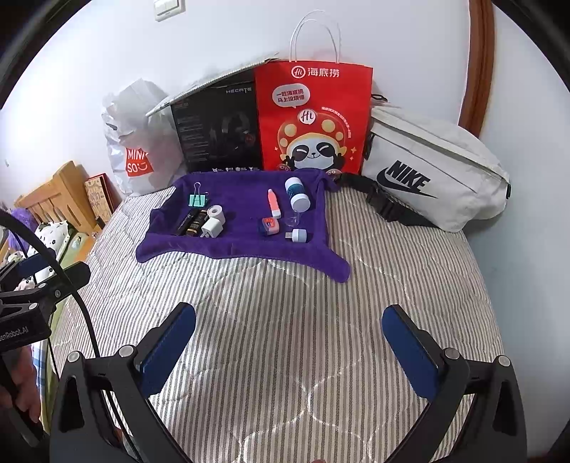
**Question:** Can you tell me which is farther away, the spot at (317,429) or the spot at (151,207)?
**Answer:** The spot at (151,207).

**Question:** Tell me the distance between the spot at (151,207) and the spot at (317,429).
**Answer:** Roughly 22.5 in.

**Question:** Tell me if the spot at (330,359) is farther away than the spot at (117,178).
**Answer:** No.

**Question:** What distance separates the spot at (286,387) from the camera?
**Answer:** Roughly 8.9 in.

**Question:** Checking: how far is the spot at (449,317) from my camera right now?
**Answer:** Roughly 10.5 in.

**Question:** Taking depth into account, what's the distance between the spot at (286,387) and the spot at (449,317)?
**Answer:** Roughly 10.5 in.

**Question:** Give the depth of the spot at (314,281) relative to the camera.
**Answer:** Roughly 12.9 in.

